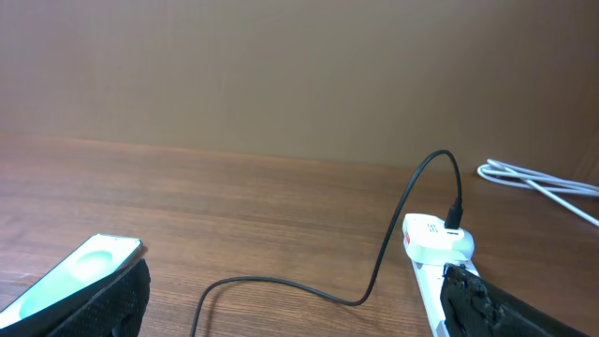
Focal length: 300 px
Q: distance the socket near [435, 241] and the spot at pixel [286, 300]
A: 173 mm
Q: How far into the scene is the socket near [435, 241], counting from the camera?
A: 332 mm
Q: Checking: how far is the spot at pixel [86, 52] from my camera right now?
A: 598 mm
